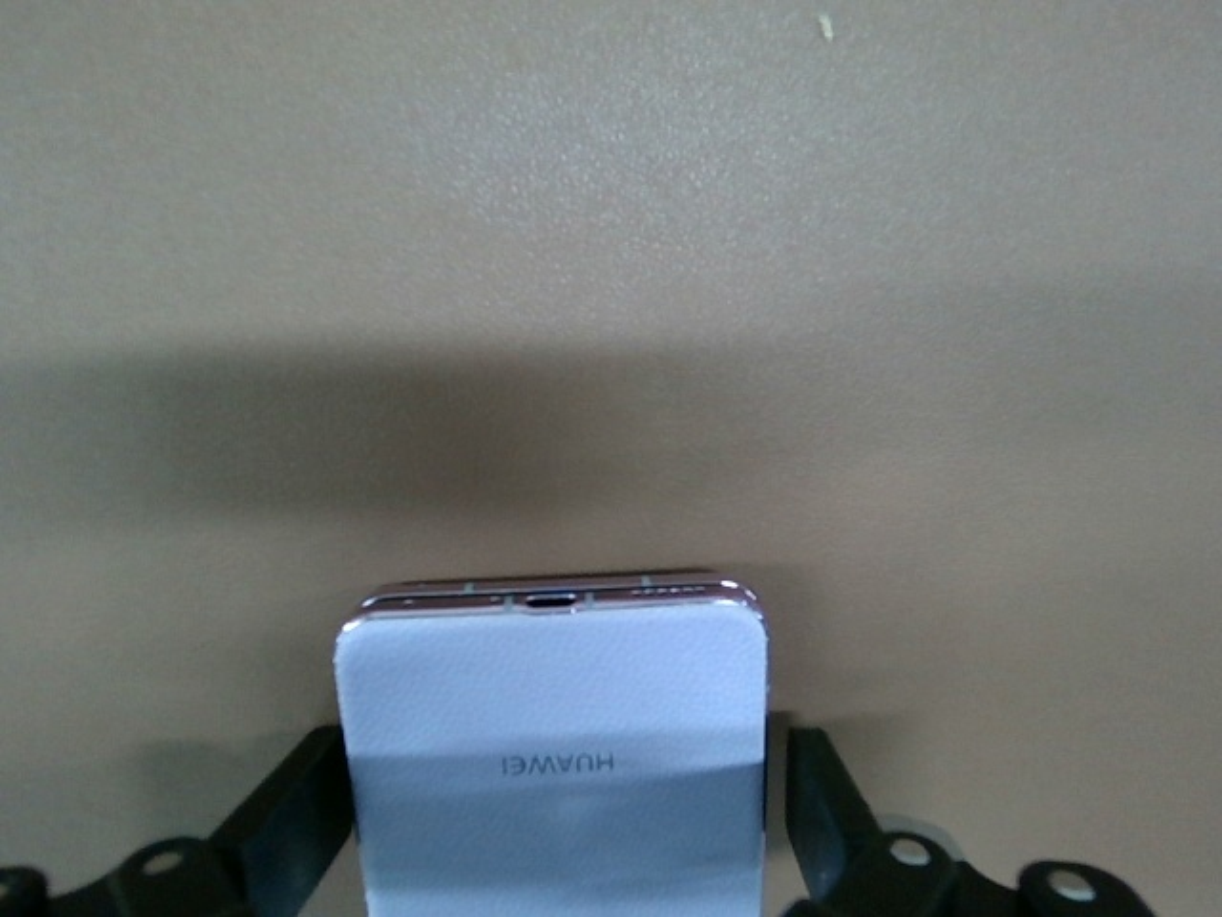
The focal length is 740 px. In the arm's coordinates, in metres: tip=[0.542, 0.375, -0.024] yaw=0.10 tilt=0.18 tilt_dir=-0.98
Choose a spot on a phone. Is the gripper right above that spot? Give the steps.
Phone: at (554, 736)
Where the gripper would land: (570, 747)
Error right in the image ≈ -0.003 m
Error up in the image ≈ 0.023 m
Image right, in the arm's axes = (cos(yaw), sin(yaw)) = (cos(0.10), sin(0.10)) = (0.995, 0.100)
Image up, in the arm's axes = (-sin(yaw), cos(yaw)) = (-0.100, 0.995)
Move = error right * image right + error up * image up = -0.003 * (0.995, 0.100) + 0.023 * (-0.100, 0.995) = (-0.005, 0.023) m
Goal = tip + move = (0.542, 0.375) + (-0.005, 0.023) = (0.537, 0.398) m
Distance to move = sqrt((-0.005)^2 + 0.023^2) = 0.024 m
Lined up (within 0.02 m)? 0.024 >= 0.02, so no
